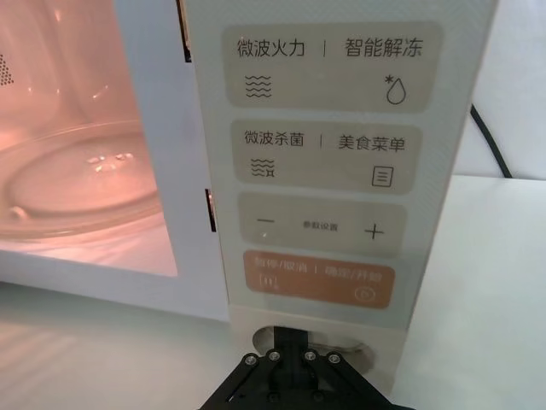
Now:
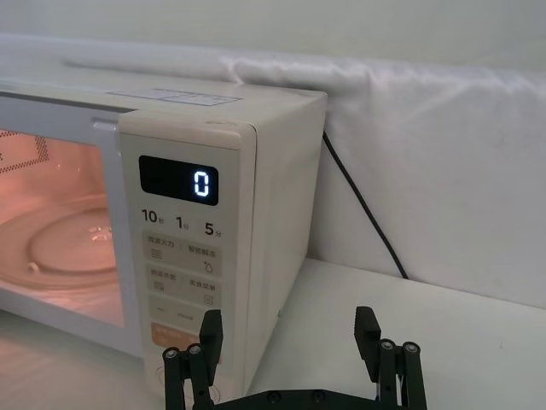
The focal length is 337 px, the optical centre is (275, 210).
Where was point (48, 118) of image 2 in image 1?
out of view
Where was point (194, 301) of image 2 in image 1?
[347, 186]
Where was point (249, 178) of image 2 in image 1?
out of view
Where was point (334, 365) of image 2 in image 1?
[481, 291]
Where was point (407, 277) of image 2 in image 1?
[511, 176]
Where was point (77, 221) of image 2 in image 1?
[69, 154]
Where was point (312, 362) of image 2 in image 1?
[448, 291]
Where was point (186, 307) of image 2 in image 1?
[325, 204]
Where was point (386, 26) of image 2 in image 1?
out of view
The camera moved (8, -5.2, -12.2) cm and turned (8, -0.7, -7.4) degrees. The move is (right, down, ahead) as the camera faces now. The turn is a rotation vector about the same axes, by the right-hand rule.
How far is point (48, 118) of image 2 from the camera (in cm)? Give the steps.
Same point in image 1: out of view, so can't triangulate
Depth by eye: about 21.0 cm
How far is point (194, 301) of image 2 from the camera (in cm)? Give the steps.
Same point in image 1: (347, 186)
Lens distortion: small
Without the rotation = (347, 186) rotated by (-8, 0.7, 7.4) degrees = (351, 243)
Shift in x = 351 - 194 = 157 px
Pixels from centre = 351 - 275 = 76 px
Depth = (focal length * move right - pixels from centre * move ahead) / shift = (337 * 8 - 76 * (-12.2)) / 157 = (2696 - (-927.2)) / 157 = 3623.2 / 157 = 23.1 cm
